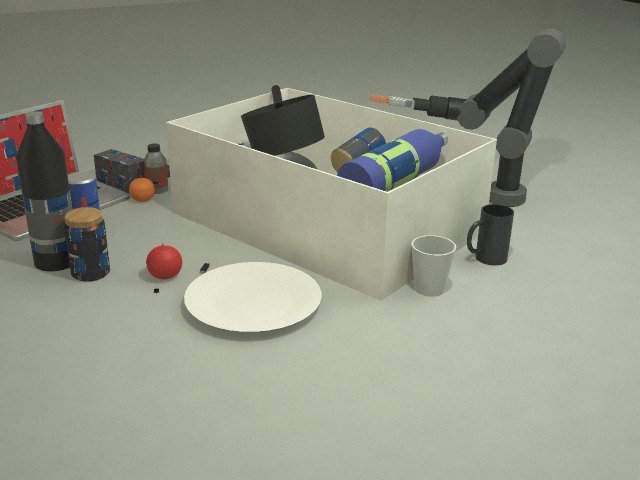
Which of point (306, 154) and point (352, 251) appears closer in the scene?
point (352, 251)

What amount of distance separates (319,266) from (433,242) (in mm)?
230

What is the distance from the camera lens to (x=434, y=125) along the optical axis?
5.560 ft

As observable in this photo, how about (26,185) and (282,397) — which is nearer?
(282,397)

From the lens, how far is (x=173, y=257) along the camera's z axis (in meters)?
1.46

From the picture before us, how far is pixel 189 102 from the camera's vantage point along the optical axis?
258.9 cm

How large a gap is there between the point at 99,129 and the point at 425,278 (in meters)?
1.31

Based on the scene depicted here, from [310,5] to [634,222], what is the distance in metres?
3.07

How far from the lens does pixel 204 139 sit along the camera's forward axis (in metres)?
1.61

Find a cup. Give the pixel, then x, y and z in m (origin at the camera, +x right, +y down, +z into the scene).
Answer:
[431,265], at (0.207, 0.047, 1.407)

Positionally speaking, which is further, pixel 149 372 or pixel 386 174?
pixel 386 174

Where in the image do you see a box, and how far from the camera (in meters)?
(118,169), 1.858 meters

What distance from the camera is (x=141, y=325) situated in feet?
4.39

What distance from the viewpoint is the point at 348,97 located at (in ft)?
8.79

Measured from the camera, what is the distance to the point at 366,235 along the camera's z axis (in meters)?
1.40

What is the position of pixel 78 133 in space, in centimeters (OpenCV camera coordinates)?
(-72.6, -32.0, 227.4)

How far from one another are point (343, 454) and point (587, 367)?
46.2 centimetres

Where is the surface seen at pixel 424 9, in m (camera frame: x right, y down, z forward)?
(0.603, -1.330, 4.366)

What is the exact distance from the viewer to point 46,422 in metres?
1.10
